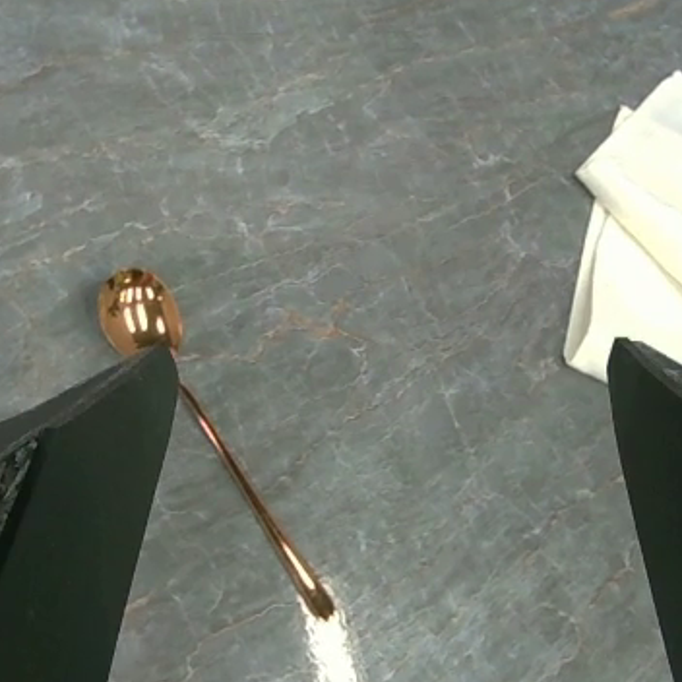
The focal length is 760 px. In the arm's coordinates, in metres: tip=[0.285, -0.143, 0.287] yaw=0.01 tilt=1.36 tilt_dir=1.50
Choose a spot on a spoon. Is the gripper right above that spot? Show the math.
Spoon: pixel (140, 314)
Spot straight below the gripper: (194, 538)
Error right in the picture: about -0.043 m
Error up in the picture: about 0.103 m
Picture right, in the arm's axes = (cos(yaw), sin(yaw)) = (cos(0.01), sin(0.01)) = (1.000, 0.010)
Picture up, in the arm's axes = (-sin(yaw), cos(yaw)) = (-0.010, 1.000)
Move = error right * picture right + error up * picture up = -0.043 * (1.000, 0.010) + 0.103 * (-0.010, 1.000) = (-0.044, 0.103) m
Goal = tip + move = (0.285, -0.143) + (-0.044, 0.103) = (0.241, -0.040) m
Length of the move = sqrt((-0.044)^2 + 0.103^2) = 0.112 m
Lined up (within 0.02 m)? 0.112 >= 0.02, so no
